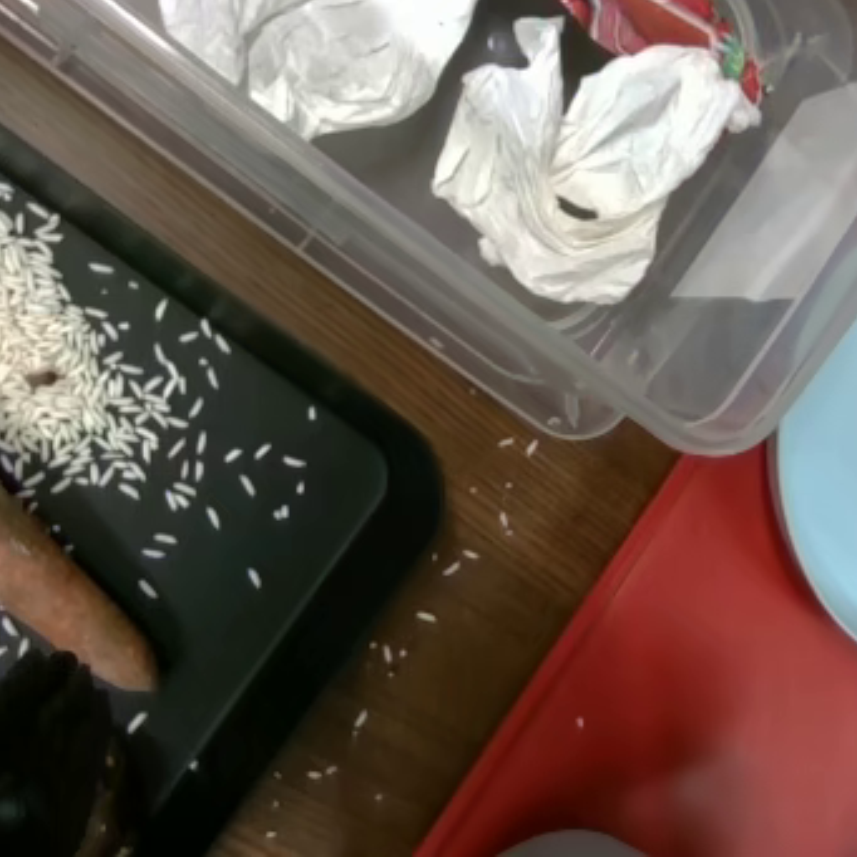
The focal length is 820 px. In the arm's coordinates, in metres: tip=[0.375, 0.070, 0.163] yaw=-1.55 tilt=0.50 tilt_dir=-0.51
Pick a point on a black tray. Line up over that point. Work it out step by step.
Black tray: pixel (295, 531)
Going straight down, the gripper lands at: (344, 496)
Error right in the image: about -0.015 m
Error up in the image: about -0.011 m
Image right, in the arm's axes = (cos(yaw), sin(yaw)) = (cos(-1.55), sin(-1.55)) = (0.021, -1.000)
Image up, in the arm's axes = (-sin(yaw), cos(yaw)) = (1.000, 0.021)
Move = error right * image right + error up * image up = -0.015 * (0.021, -1.000) + (-0.011) * (1.000, 0.021) = (-0.011, 0.015) m
Target = tip + move = (0.375, 0.070) + (-0.011, 0.015) = (0.364, 0.085) m
Length of the move = sqrt((-0.011)^2 + 0.015^2) = 0.019 m
Already lined up (within 0.02 m)? 0.019 < 0.02, so yes
